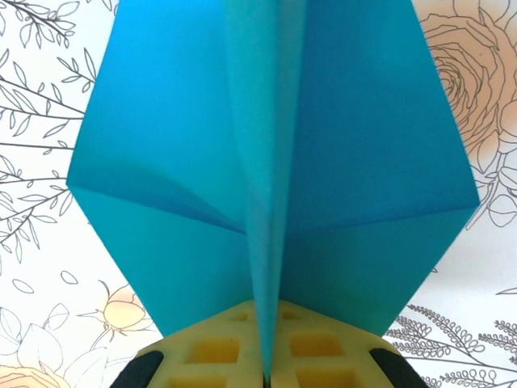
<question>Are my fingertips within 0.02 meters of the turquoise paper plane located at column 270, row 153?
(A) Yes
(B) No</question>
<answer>B</answer>
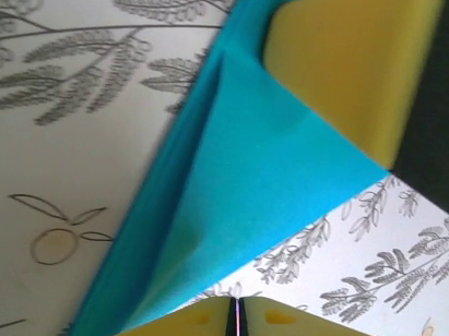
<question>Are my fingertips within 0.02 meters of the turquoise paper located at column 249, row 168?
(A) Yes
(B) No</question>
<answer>B</answer>
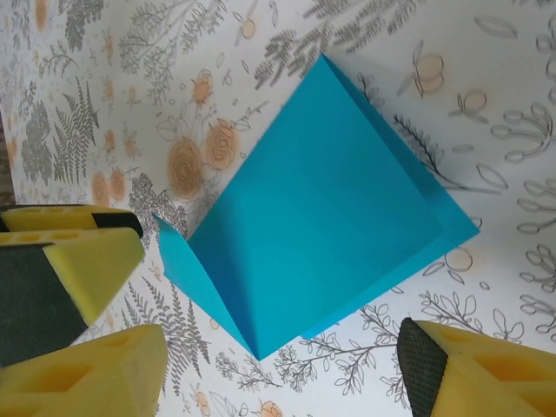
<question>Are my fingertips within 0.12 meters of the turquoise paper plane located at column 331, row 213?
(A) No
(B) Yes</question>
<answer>B</answer>
